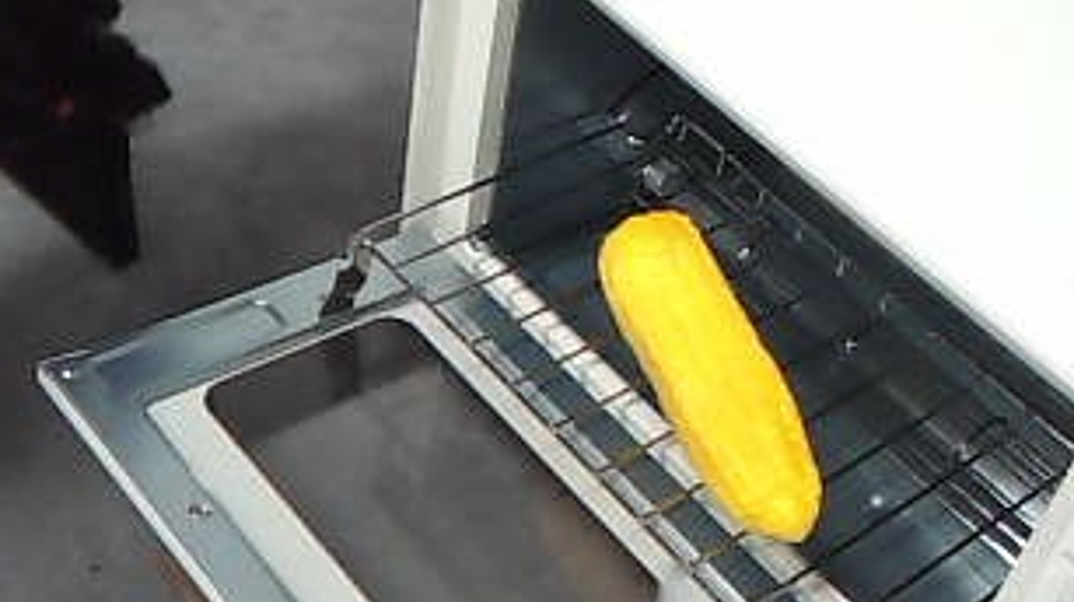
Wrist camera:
estimated width of the glossy yellow corn cob: 38 mm
